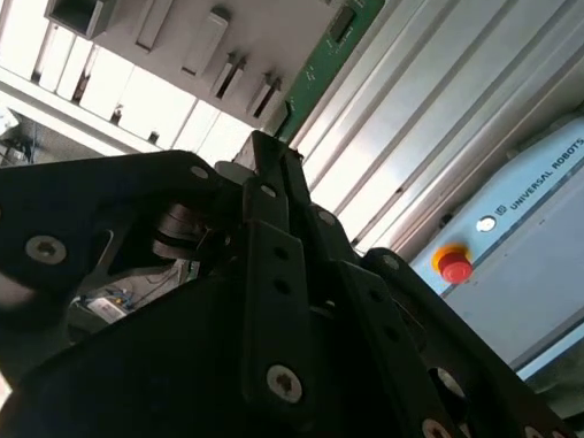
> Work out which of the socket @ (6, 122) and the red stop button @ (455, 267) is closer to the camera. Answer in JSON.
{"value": "red stop button"}
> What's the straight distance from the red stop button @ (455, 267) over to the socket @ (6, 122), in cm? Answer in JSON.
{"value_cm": 129.2}
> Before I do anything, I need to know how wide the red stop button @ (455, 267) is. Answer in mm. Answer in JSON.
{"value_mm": 27}
